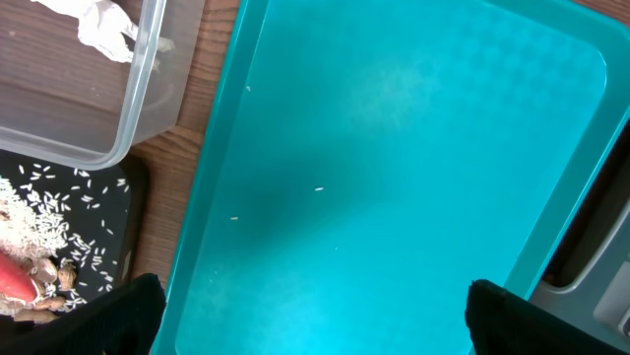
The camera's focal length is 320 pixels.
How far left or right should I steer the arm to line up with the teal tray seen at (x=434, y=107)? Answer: right by 3.7 inches
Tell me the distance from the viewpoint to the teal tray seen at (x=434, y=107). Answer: 9.9 inches
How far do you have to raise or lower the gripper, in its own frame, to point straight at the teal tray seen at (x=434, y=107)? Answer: up by 0.4 inches
